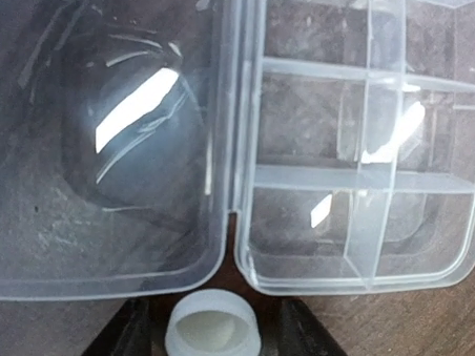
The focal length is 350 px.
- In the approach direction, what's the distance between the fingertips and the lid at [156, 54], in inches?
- It's 1.0 in.
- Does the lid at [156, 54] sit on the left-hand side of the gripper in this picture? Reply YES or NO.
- YES
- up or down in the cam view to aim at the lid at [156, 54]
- Shift up.
